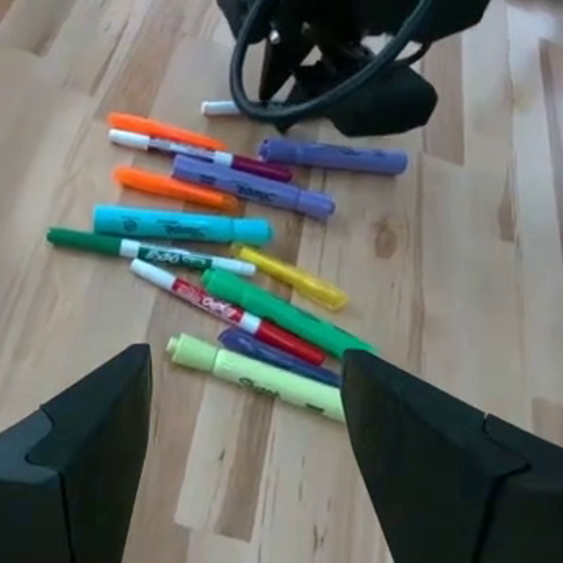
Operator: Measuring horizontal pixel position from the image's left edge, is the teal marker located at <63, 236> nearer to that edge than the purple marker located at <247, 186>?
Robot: yes
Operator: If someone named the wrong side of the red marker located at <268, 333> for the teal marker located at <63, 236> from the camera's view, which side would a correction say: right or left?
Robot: left
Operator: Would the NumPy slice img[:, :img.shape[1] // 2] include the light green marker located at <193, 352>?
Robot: yes
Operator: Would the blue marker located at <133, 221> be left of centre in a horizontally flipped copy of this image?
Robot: no
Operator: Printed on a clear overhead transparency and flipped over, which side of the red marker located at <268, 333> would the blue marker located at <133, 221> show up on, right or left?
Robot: right
